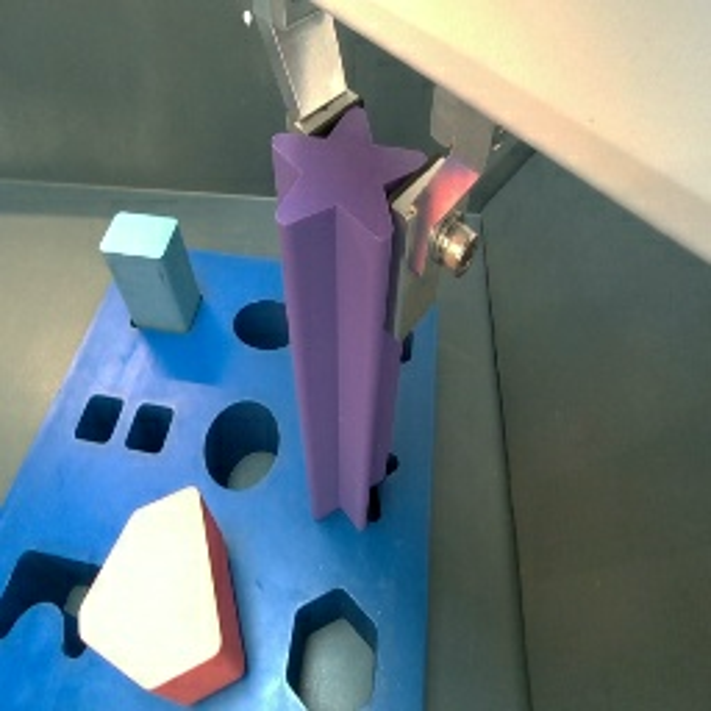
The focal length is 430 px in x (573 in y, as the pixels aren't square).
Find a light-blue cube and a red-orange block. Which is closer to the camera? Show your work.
Light-blue cube: at (145, 270), depth: about 25.2 cm
Red-orange block: at (168, 590), depth: about 16.3 cm
Compare the depths: 16.3 < 25.2
Closer to the camera: red-orange block
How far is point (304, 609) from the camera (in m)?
0.21
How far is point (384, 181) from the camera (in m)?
0.12
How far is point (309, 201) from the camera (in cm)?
11.5
